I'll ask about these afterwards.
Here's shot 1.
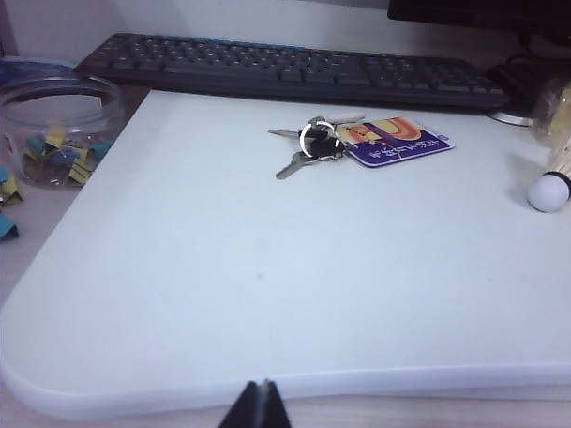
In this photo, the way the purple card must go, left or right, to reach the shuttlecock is right.
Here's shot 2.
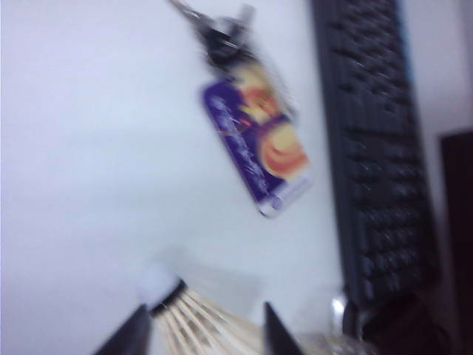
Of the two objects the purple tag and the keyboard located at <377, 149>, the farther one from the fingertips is the keyboard.
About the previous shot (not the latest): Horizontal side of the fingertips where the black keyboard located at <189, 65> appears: left
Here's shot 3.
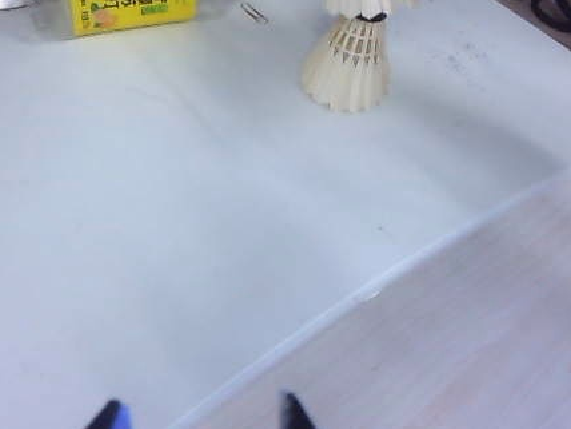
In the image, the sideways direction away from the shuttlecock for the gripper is left.
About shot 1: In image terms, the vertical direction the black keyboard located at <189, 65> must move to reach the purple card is down.
